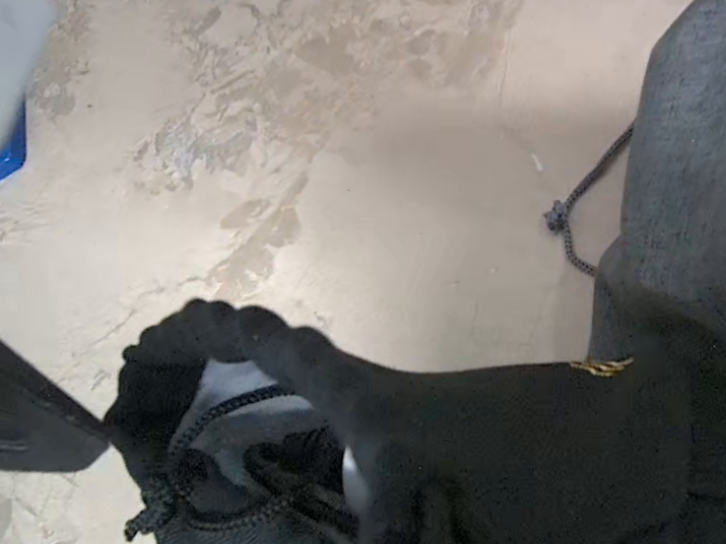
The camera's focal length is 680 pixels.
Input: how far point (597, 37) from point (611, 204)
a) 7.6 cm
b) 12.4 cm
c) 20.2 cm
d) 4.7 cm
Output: a) 7.6 cm
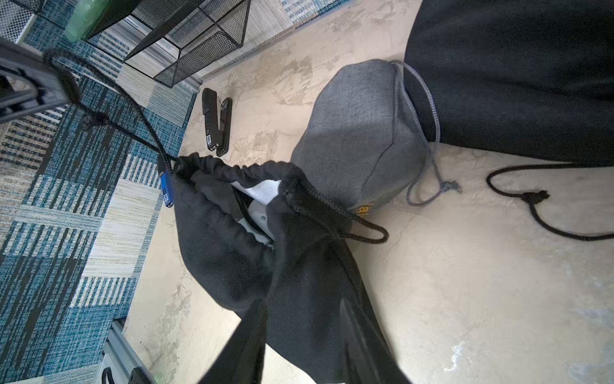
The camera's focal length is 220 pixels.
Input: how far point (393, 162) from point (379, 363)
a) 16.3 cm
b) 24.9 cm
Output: a) 16.3 cm
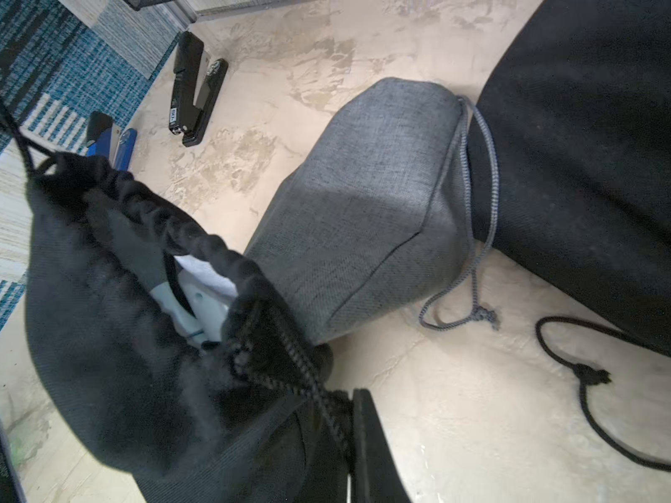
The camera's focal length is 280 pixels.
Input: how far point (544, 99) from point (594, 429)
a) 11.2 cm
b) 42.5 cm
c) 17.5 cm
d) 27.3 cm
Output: c) 17.5 cm
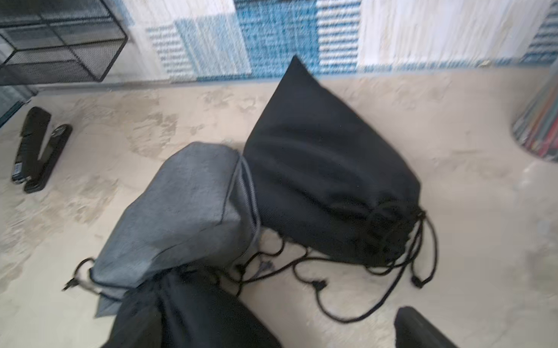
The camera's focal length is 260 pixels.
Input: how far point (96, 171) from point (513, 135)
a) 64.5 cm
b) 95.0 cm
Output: a) 64.5 cm
